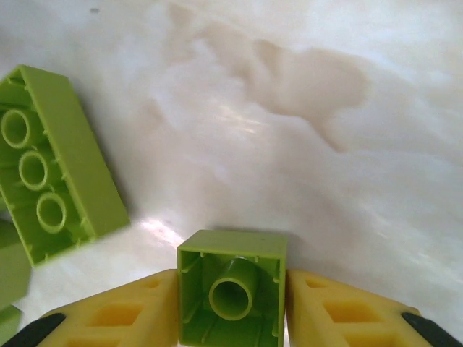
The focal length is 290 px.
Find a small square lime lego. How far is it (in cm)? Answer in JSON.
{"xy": [231, 289], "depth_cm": 9.0}
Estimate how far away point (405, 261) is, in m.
0.09
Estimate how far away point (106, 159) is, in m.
0.12
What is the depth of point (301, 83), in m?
0.09
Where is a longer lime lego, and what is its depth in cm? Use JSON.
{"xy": [54, 163], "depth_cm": 9.7}
